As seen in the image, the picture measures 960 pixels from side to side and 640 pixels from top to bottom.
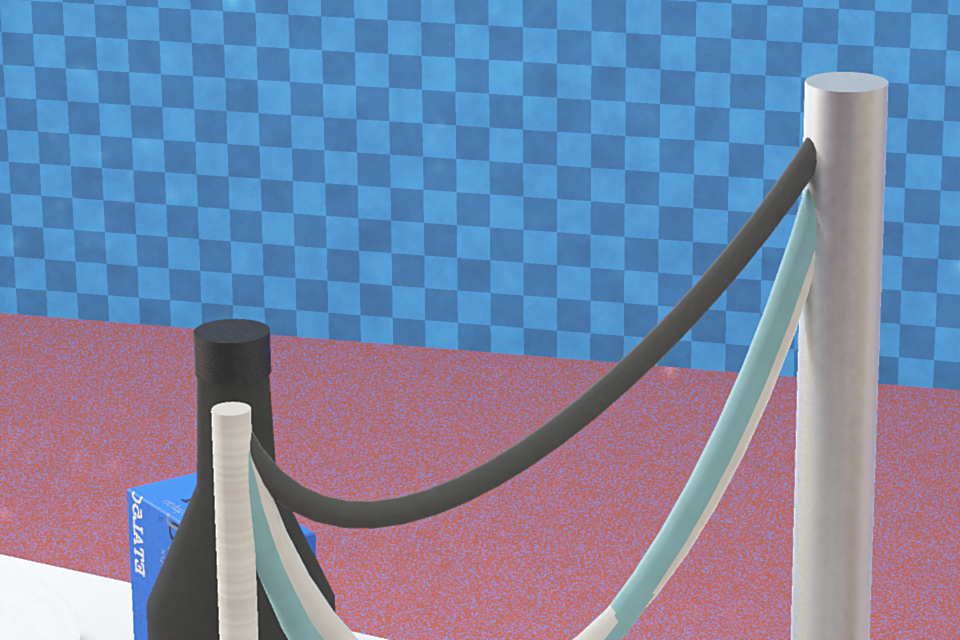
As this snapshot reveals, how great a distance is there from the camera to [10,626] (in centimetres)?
169.0

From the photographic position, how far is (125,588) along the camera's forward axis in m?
1.76

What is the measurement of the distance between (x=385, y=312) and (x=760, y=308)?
57.6 centimetres

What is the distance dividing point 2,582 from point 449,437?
2723 mm

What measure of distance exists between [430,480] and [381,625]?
18.99 inches

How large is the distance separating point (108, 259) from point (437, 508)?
3.94 m

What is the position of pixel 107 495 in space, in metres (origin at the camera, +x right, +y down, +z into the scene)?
(-0.497, 0.234, 4.243)

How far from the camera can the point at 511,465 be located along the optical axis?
1.02 m

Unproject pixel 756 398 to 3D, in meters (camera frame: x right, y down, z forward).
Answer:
(0.091, 0.026, 1.045)

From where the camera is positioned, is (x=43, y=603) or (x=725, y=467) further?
(x=43, y=603)

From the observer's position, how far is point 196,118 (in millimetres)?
4796

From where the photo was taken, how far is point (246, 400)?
1.24 m

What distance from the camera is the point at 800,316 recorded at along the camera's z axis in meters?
1.05

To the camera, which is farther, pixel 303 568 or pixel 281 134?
pixel 281 134

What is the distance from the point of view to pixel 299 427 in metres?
4.49

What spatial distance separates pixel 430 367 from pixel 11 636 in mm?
3051

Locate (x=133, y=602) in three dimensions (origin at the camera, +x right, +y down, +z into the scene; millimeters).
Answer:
(-153, 125, 1403)

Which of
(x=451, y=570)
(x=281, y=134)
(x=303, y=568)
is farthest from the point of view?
(x=281, y=134)

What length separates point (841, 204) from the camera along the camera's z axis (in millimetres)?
1029

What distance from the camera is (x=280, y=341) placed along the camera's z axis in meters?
4.84

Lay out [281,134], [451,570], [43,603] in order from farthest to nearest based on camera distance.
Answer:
[281,134]
[451,570]
[43,603]

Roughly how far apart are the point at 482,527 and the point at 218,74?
98.4 centimetres
